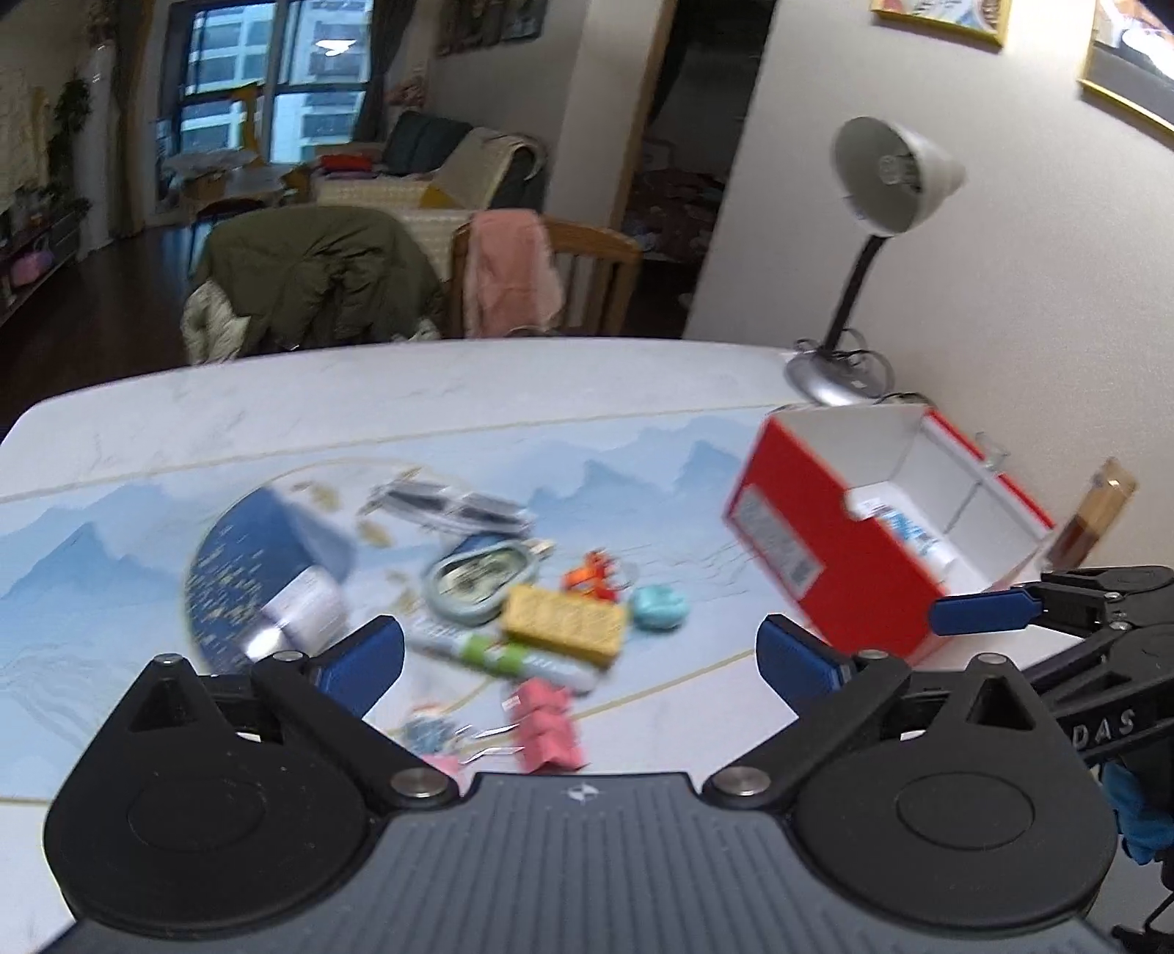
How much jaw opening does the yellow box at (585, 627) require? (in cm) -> Approximately 3.8 centimetres.
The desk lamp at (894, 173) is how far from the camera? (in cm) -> 48.2 centimetres, roughly.
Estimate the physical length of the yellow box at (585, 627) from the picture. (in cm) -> I make the yellow box at (585, 627) about 7.4 centimetres.
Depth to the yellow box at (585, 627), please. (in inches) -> Roughly 12.8 inches from the viewpoint.
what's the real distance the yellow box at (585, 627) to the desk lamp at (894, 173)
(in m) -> Roughly 0.596 metres in a straight line.
